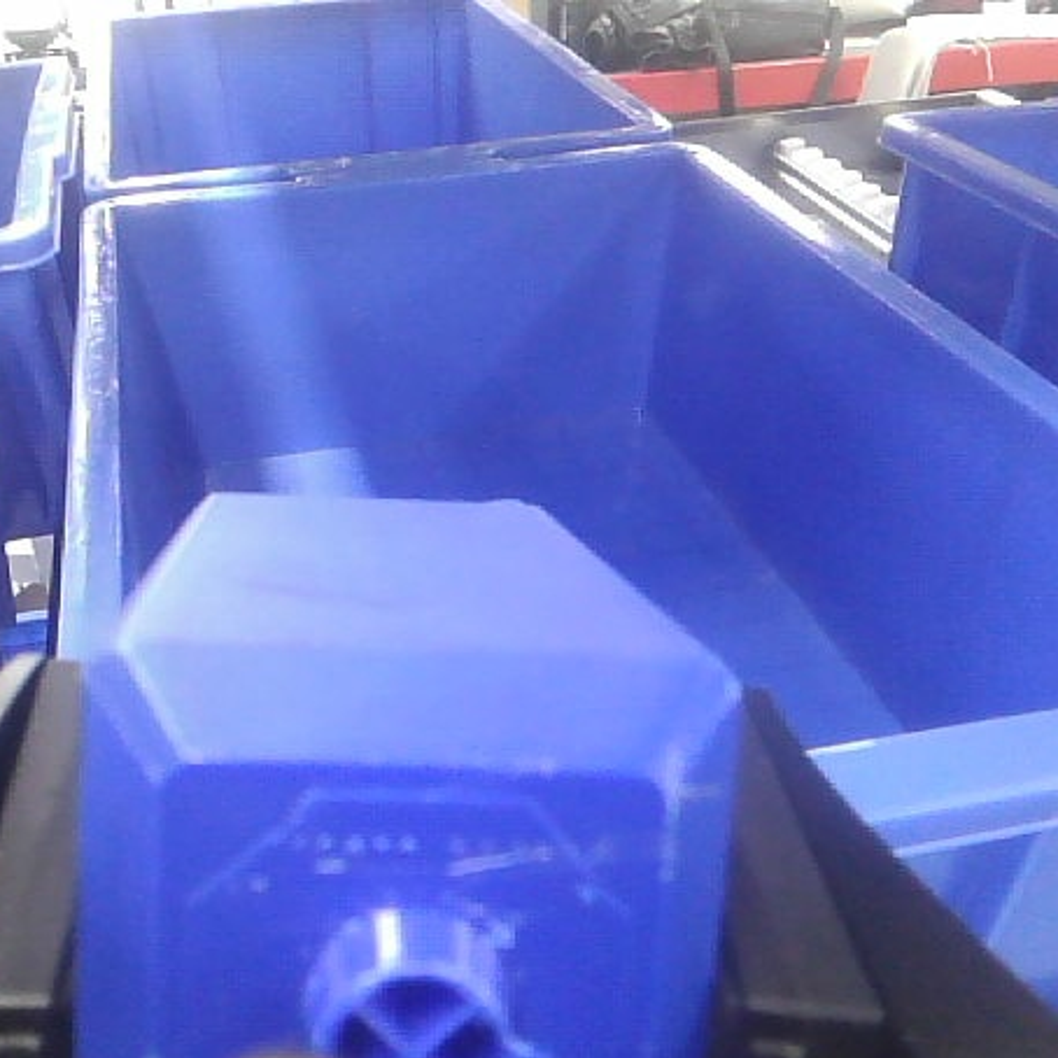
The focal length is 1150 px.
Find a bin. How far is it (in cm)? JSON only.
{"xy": [278, 92], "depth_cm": 107.0}
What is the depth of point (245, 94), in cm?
106.6
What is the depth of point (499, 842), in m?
0.071
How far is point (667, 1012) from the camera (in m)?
0.076
